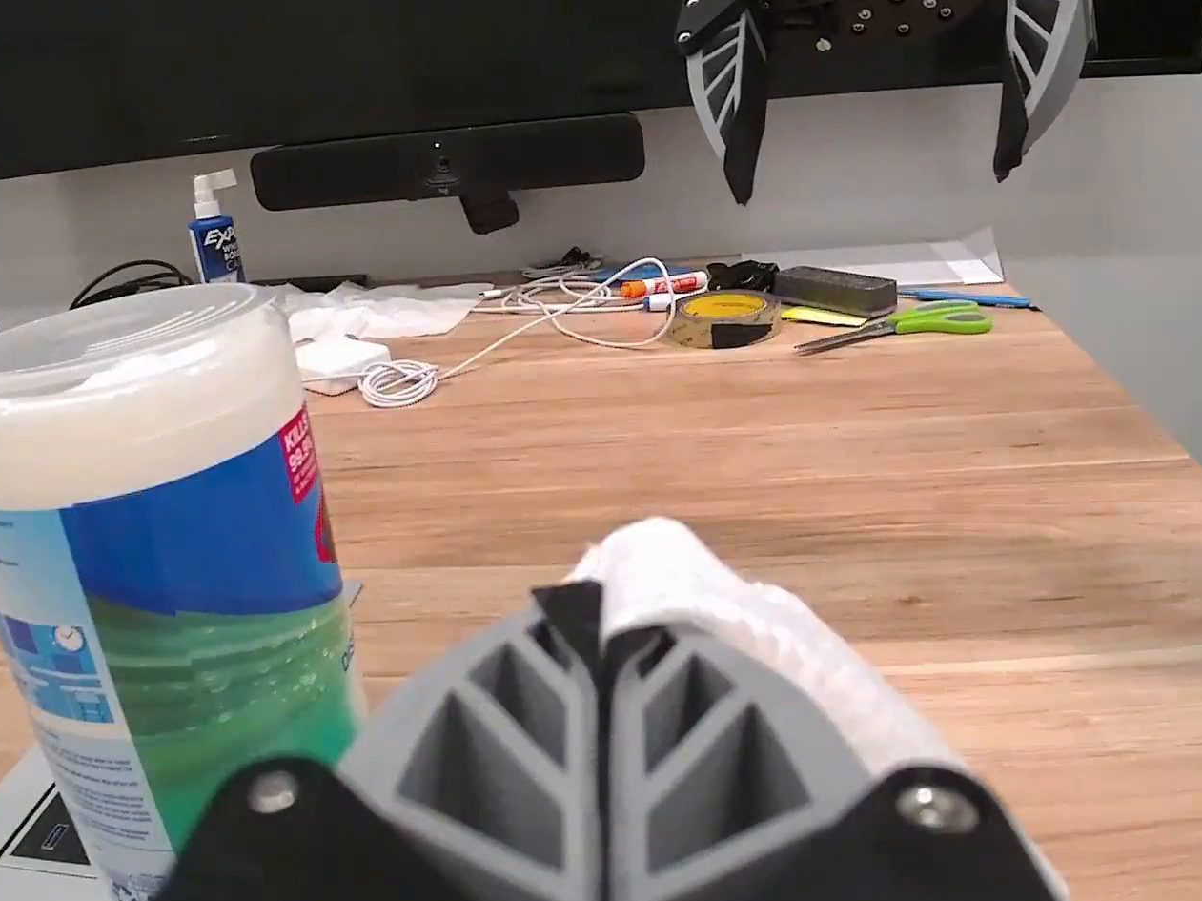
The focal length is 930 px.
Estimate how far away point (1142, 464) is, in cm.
57.4
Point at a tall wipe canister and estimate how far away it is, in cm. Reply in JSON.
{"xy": [125, 455], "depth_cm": 22.8}
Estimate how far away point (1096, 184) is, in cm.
113.7
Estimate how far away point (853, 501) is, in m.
0.567
